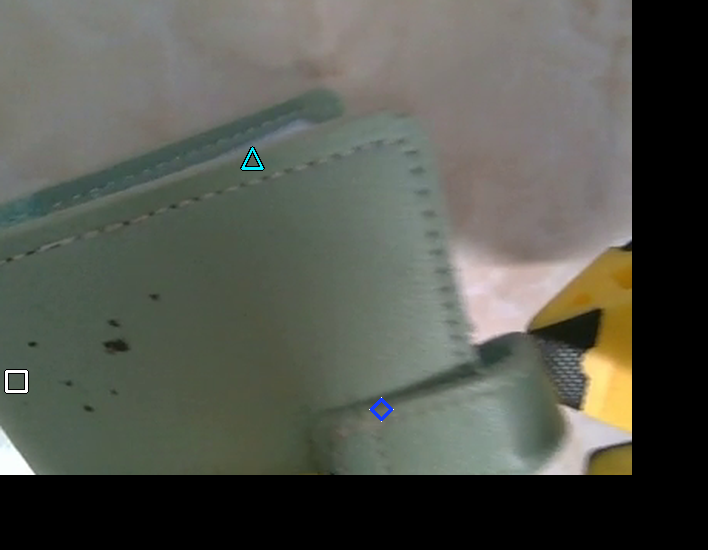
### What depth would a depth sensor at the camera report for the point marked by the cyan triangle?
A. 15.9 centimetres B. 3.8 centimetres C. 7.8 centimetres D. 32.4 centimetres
C. 7.8 centimetres

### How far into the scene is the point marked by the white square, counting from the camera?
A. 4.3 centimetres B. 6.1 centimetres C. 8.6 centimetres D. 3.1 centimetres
C. 8.6 centimetres

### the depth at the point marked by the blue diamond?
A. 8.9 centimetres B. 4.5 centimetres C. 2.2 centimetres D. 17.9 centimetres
A. 8.9 centimetres

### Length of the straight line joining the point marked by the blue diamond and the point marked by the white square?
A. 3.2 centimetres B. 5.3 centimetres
B. 5.3 centimetres

